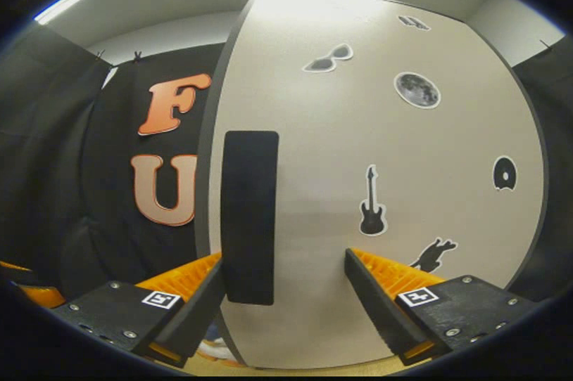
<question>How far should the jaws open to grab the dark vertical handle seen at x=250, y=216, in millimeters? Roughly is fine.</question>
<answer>30 millimetres</answer>
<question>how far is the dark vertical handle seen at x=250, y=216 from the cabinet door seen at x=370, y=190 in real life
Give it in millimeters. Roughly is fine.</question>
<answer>91 millimetres</answer>
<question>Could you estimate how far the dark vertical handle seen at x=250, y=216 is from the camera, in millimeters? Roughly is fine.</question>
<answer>118 millimetres</answer>
